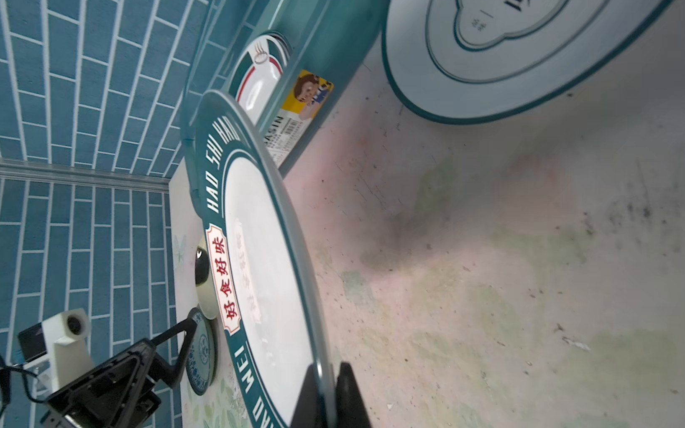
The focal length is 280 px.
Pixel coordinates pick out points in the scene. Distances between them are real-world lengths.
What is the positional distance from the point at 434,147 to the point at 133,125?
27.19 inches

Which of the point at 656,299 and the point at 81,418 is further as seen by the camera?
the point at 81,418

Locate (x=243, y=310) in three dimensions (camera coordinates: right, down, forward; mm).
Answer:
(-74, 66, 202)

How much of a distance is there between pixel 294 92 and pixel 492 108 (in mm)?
164

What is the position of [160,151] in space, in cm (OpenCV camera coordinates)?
(-48.8, -15.6, 71.7)

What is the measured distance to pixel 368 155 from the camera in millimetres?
280

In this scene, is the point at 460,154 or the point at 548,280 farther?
the point at 460,154

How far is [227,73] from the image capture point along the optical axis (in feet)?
1.813

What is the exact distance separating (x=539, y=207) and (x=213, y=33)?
542 mm

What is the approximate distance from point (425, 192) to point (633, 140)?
0.117m

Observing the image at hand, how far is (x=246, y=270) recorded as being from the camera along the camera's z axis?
0.193 metres

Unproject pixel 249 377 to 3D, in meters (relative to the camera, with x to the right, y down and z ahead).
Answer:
(-0.065, 0.105, 0.191)

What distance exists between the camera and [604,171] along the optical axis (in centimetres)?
16.5

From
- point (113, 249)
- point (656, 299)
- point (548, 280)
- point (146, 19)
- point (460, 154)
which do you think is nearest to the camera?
point (656, 299)

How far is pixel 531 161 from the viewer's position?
188 millimetres

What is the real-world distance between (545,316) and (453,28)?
0.656ft

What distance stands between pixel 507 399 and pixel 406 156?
0.177 m

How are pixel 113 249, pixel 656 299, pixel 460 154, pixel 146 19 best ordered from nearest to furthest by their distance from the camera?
1. pixel 656 299
2. pixel 460 154
3. pixel 146 19
4. pixel 113 249

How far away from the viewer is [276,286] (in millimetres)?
161

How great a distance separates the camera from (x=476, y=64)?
21.2 cm

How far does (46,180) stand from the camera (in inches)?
25.61

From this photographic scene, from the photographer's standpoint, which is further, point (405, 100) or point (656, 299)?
point (405, 100)

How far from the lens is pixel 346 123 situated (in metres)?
0.304
